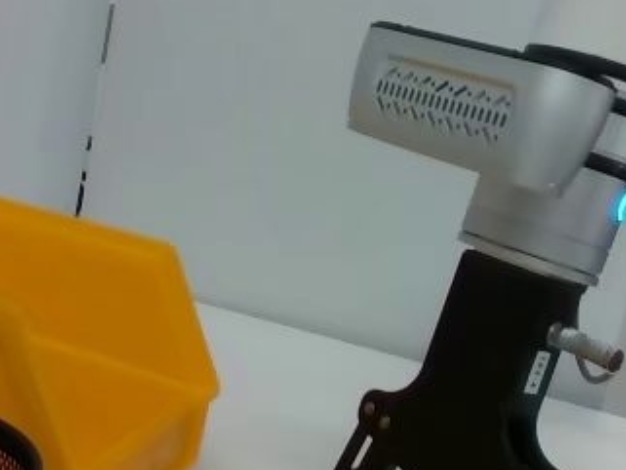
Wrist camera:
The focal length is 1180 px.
Prompt: Depth-wise, how much farther is the surface at [443, 178] than the surface at [6, 268] (cm)?
Response: My estimate is 28.0 centimeters.

Prompt: how far the surface at [6, 268] from the surface at [469, 348]
I need it in cm.
Response: 22.4 centimeters or so.

Prompt: How far is the surface at [451, 248] located from the surface at [385, 416] (cm)?
Response: Roughly 35.8 centimeters.

Prompt: I'd like to know how much farther the surface at [291, 20] is than the surface at [556, 318] from where the camera is. I need it in cm.
Response: Just about 36.7 centimeters.

